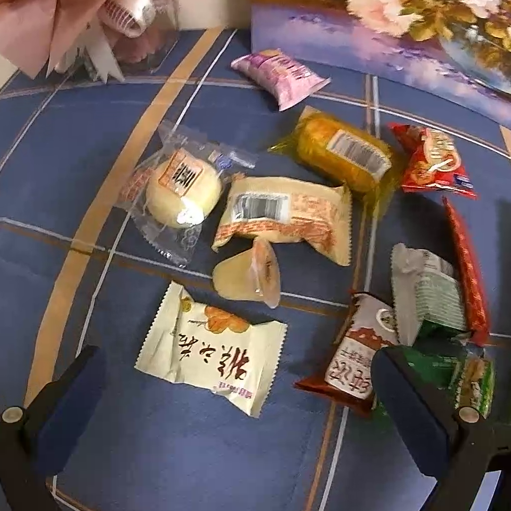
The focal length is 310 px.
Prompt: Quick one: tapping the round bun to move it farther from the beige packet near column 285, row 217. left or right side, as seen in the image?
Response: right

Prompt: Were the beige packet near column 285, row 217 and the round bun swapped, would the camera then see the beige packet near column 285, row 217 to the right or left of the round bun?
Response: left

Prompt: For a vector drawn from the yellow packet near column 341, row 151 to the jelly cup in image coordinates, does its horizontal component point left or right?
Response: left

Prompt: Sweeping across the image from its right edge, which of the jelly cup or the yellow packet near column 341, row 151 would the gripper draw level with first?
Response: the yellow packet

